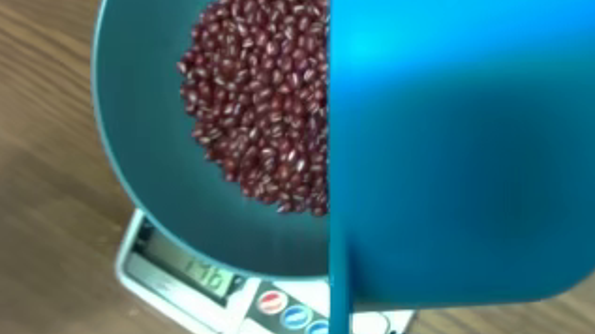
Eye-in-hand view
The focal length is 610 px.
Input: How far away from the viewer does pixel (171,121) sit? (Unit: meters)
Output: Approximately 0.274 m.
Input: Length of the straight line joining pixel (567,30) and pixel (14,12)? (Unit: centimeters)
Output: I'd say 38.0 cm.
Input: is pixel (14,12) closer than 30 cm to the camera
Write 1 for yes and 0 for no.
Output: 0
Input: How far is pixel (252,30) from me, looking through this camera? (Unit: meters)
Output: It's about 0.270 m away.
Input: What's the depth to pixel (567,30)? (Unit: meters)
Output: Depth: 0.081 m.
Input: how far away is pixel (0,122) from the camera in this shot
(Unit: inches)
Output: 15.2 in from the camera.
